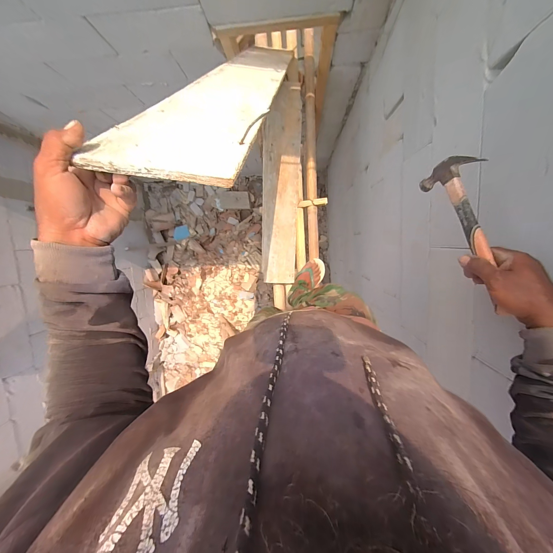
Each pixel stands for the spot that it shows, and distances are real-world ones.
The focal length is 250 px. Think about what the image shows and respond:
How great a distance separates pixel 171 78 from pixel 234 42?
1.349 ft

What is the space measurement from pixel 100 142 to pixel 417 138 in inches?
34.10

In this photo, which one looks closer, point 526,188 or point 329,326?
point 329,326

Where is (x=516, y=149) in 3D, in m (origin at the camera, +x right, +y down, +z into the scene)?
(0.432, -0.229, 0.454)

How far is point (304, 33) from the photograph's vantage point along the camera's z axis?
46.82 inches

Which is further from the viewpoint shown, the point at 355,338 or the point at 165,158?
the point at 355,338

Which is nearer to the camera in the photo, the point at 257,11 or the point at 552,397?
the point at 552,397

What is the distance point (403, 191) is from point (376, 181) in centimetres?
33.8

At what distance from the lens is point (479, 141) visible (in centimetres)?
53.8

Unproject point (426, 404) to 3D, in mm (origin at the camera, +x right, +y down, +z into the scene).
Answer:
(140, 119, 235)

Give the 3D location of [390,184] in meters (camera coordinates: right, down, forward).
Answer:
(0.476, -0.385, 1.051)

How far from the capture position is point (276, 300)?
1418mm

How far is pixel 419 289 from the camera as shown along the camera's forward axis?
2.715 feet

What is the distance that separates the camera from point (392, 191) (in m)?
1.036

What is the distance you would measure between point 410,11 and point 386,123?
32.9 cm

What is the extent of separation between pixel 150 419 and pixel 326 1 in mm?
1391

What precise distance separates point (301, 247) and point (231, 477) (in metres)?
1.243

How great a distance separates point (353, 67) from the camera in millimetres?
1292

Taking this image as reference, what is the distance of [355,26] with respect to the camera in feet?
3.400

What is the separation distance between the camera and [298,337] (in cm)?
32.9

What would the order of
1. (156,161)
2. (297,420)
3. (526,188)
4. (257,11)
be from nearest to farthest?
(297,420) < (156,161) < (526,188) < (257,11)

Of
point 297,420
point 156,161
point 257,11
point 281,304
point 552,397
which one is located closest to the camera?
point 297,420

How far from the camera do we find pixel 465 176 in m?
0.570
